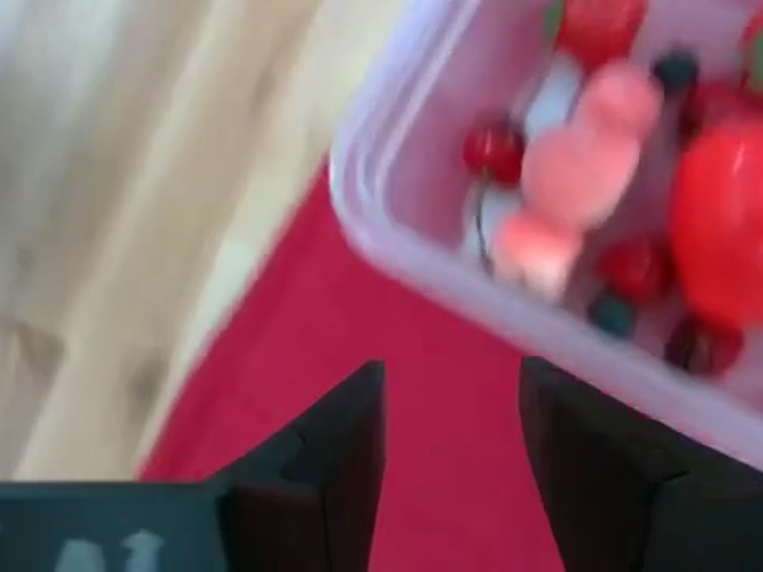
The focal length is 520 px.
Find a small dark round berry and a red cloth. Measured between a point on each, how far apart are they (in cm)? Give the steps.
Small dark round berry: pixel (674, 69), depth ≈ 17.2 cm
Red cloth: pixel (325, 316), depth ≈ 18.7 cm
Gap across the image ≈ 14.7 cm
Depth gap = 18.7 − 17.2 = 1.5 cm
Total distance = √(gap across the image² + depth gap²) = √(14.7² + 1.5²) = 14.8 cm
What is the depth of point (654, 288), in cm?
16.8
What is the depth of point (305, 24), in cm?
20.9
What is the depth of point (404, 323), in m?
0.18
